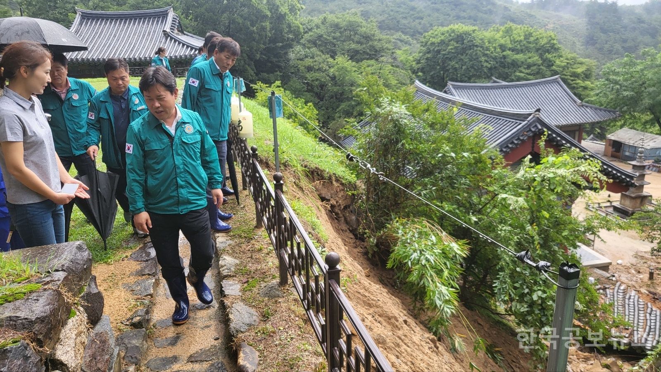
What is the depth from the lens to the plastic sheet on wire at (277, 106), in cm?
545.7
